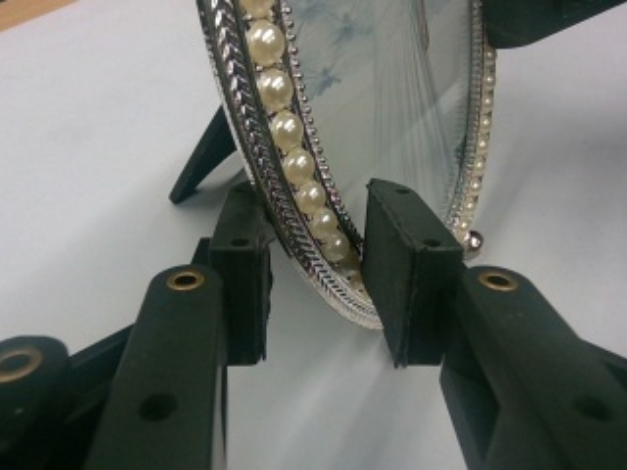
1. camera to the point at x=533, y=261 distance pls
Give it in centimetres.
around 18.6 cm
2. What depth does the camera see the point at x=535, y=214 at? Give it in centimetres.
around 20.4 cm
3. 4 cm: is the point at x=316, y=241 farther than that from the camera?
yes
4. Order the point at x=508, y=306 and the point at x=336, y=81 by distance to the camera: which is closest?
the point at x=508, y=306
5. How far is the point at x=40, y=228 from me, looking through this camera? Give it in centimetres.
around 18.0 cm
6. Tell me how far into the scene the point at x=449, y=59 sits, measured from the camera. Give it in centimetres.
around 14.4 cm
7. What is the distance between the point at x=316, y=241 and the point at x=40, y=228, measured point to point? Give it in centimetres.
around 14.8 cm
